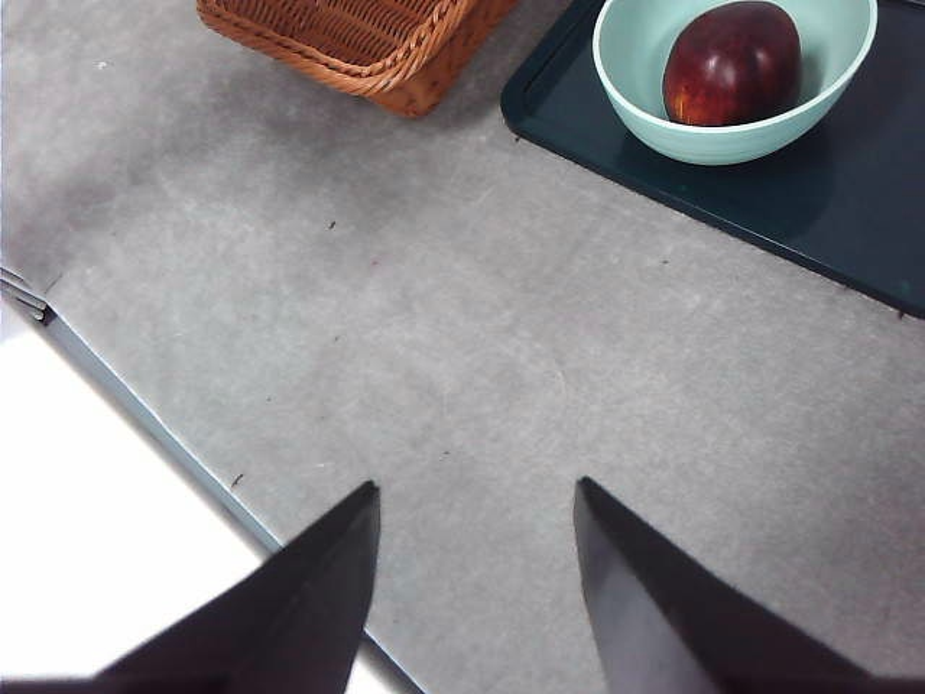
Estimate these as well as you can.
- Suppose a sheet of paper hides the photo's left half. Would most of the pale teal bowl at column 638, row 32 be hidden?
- No
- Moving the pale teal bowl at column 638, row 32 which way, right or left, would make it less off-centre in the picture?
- Left
